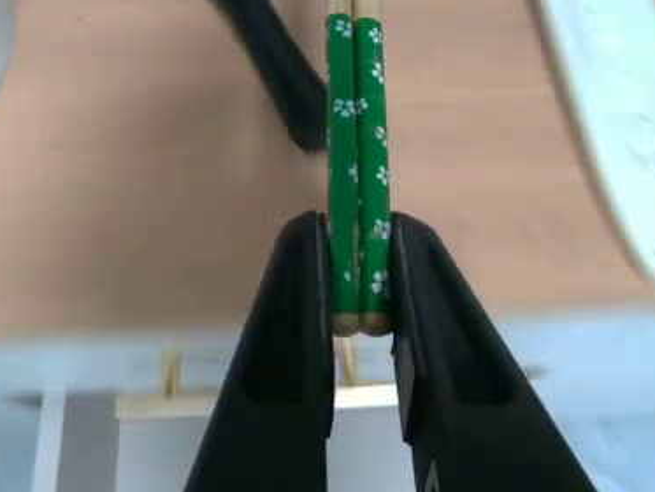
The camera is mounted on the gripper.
From the look of it, the green-ended chopsticks at pixel 353,106 are 0.13 meters from the camera.
Point 176,43 has a depth from the camera of 0.25 meters.
The picture puts the white knife at pixel 613,88 at a depth of 0.23 meters.
The distance from the green-ended chopsticks at pixel 353,106 to the white knife at pixel 613,88 is 0.15 meters.
Seen from the camera, point 55,475 lies at a depth of 0.40 meters.
The distance between the lens and point 564,204 is 0.22 meters.
